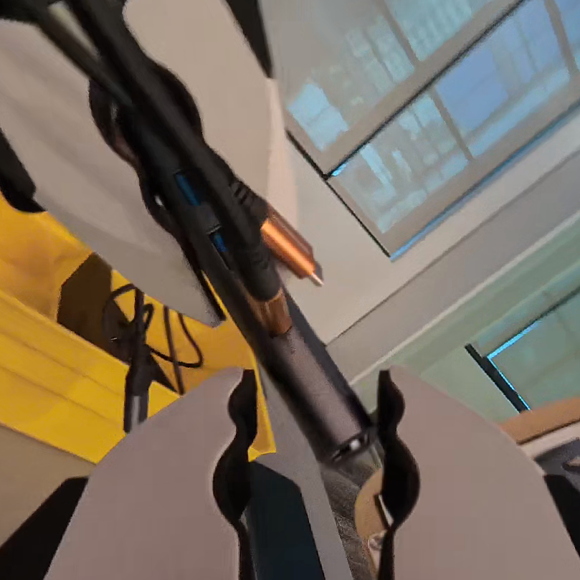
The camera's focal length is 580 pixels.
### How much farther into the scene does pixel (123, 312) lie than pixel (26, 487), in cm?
Roughly 15.4 cm

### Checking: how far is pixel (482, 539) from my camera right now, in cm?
Roughly 7.5 cm

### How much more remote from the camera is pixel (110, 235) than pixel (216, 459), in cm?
Roughly 6.2 cm

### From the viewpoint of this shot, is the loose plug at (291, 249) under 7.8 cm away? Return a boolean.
False

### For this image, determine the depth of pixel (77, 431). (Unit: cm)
Roughly 40.8 cm

